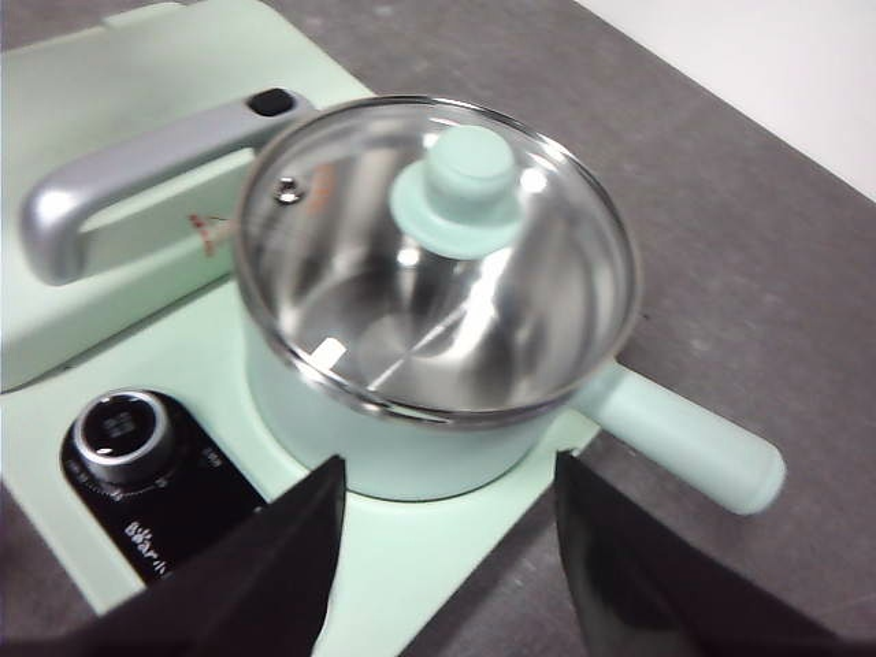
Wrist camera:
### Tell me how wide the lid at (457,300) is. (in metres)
roughly 0.154 m

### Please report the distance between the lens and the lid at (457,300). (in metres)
About 0.288 m from the camera.

